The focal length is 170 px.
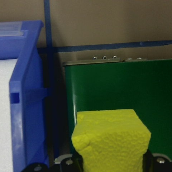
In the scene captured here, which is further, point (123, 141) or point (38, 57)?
point (38, 57)

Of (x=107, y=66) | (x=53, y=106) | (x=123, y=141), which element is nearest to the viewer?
(x=123, y=141)

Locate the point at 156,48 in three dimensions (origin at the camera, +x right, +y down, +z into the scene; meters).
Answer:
(0.125, -0.066, 0.287)

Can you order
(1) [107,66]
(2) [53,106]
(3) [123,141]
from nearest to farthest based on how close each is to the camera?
(3) [123,141] < (1) [107,66] < (2) [53,106]

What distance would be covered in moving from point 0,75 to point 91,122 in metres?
0.207

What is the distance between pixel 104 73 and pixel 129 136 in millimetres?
117

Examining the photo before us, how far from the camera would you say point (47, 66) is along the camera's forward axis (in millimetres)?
293

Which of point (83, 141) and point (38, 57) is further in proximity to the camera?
point (38, 57)

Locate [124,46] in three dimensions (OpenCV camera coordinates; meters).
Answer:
(0.067, -0.069, 0.286)

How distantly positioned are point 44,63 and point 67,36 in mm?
61

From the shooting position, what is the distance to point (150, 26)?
0.280m

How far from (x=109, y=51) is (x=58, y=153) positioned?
200 mm

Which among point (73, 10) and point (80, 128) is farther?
point (73, 10)

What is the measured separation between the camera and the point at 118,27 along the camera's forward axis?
28.1 centimetres

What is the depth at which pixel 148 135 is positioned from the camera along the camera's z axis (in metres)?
0.120

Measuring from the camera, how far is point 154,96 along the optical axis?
0.225 m

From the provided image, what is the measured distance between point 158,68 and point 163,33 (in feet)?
0.314

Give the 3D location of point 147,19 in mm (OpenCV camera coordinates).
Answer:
(106, -115, 280)

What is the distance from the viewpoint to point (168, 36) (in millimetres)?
283

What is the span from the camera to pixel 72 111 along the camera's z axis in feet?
0.739

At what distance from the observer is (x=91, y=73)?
0.224m

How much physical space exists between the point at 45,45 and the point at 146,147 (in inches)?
9.26

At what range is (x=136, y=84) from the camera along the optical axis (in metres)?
0.225
